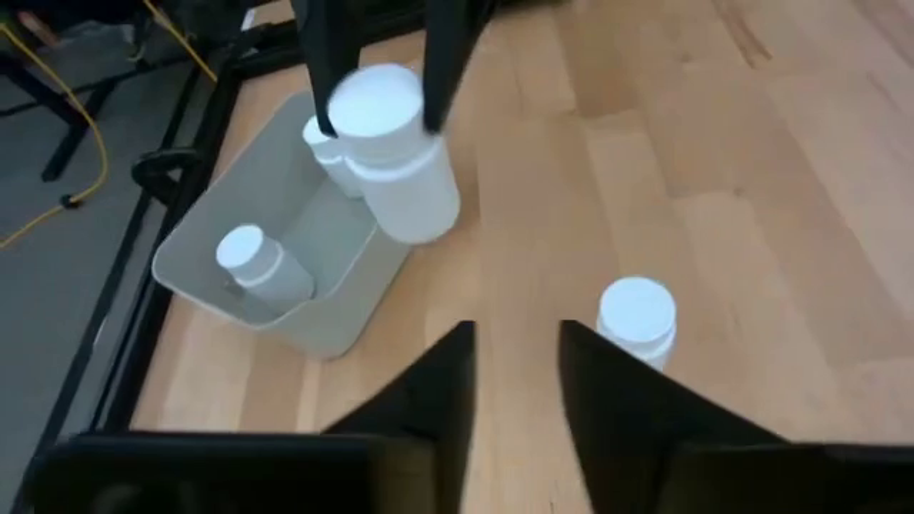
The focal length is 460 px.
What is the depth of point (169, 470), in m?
0.036
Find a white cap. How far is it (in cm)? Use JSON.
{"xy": [376, 102], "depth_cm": 16.3}
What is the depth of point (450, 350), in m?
0.086
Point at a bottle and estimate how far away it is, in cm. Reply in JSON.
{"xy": [397, 162], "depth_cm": 16.5}
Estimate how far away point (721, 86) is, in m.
0.372
